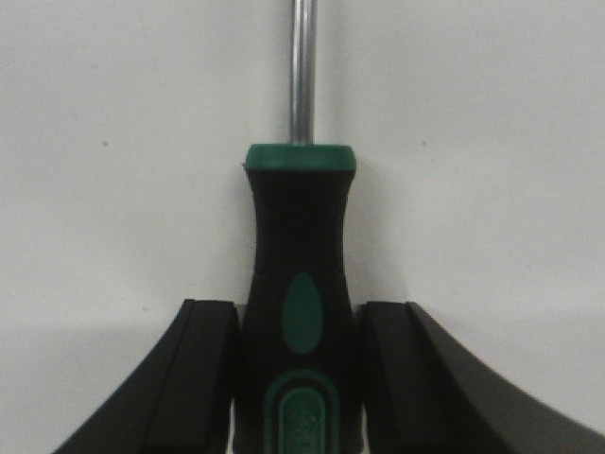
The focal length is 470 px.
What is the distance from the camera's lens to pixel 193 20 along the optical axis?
10.8 cm

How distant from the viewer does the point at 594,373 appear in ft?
0.40

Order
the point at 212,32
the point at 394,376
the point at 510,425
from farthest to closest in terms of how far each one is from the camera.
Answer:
the point at 212,32 > the point at 394,376 > the point at 510,425

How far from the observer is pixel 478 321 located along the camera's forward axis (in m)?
0.12

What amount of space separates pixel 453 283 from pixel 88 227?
0.09 m

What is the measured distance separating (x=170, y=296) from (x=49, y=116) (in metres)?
0.05

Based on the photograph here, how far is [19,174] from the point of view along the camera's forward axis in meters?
0.12

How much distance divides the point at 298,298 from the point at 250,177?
0.03 metres

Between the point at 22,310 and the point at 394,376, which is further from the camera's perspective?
the point at 22,310

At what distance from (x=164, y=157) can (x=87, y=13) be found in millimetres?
37

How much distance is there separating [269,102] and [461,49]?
46mm

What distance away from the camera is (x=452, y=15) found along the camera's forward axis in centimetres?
10.8

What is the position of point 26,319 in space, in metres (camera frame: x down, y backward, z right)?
(0.027, -0.120, -0.070)

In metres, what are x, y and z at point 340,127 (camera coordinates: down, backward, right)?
(-0.020, -0.113, 0.009)

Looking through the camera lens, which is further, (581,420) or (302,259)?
(581,420)

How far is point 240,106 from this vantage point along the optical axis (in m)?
0.11

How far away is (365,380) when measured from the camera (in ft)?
0.32

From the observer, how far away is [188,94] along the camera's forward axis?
4.41 inches

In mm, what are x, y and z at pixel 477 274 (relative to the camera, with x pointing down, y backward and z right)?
(16, -120, 45)

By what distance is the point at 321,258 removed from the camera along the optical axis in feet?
0.32

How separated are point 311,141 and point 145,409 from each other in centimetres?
6.6

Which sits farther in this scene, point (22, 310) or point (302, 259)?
point (22, 310)

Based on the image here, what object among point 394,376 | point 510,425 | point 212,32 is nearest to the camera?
point 510,425
